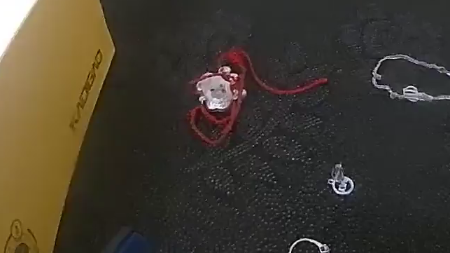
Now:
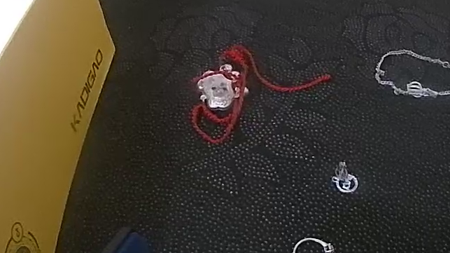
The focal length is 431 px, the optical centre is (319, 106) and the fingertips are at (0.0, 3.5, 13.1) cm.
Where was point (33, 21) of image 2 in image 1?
[35, 20]
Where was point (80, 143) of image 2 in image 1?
[79, 143]
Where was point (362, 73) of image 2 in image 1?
[358, 77]
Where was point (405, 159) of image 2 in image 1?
[399, 162]
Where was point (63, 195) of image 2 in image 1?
[61, 195]
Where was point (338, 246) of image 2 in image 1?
[333, 247]
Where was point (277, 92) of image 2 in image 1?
[274, 95]
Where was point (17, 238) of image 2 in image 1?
[17, 235]
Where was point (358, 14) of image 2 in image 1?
[353, 19]
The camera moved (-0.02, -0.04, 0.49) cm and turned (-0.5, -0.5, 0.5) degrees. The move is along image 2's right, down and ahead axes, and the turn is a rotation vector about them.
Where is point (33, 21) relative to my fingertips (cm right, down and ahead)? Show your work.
In image 1: (35, 20)
Lens distortion: too large to triangulate
Depth ≈ 20.1 cm
Right of the camera ≈ -16.2 cm
Down from the camera ≈ -4.8 cm
Offset = (right, down, depth) - fingertips = (-16.2, -4.8, 20.1) - (0.0, 3.5, 13.1) = (-16.2, -8.3, 7.0) cm
Between the fingers? no
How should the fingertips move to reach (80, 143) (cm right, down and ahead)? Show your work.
In image 1: (79, 143)
Lens distortion: too large to triangulate
Depth ≈ 26.3 cm
Right of the camera ≈ -16.4 cm
Down from the camera ≈ 2.5 cm
Offset = (right, down, depth) - fingertips = (-16.4, 2.5, 26.3) - (0.0, 3.5, 13.1) = (-16.4, -1.0, 13.2) cm
Between the fingers? no
